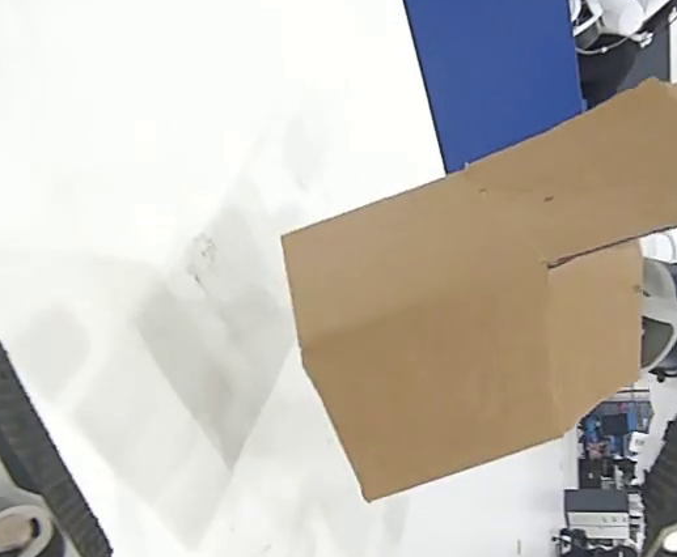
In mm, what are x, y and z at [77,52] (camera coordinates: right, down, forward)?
(-86, -74, 220)

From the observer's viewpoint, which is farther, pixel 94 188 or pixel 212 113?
pixel 212 113

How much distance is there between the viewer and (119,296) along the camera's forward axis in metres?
0.22

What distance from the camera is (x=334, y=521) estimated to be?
0.34m

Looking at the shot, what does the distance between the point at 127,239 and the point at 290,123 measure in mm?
153

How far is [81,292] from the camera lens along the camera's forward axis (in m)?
0.20

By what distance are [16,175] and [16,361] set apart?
0.05 m

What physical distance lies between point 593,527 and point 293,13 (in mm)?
6776

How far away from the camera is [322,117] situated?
0.40 meters

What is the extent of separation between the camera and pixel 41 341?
7.38 inches

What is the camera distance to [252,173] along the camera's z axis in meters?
0.31

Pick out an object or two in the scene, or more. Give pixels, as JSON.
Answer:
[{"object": "carton", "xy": [465, 314]}]

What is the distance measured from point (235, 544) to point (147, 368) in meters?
0.09

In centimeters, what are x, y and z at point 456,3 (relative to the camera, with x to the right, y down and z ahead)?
(19.1, -44.2, 106.1)

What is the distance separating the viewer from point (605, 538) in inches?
234.78

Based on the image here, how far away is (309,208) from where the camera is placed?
0.37 meters

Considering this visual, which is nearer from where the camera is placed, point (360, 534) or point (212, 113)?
point (212, 113)
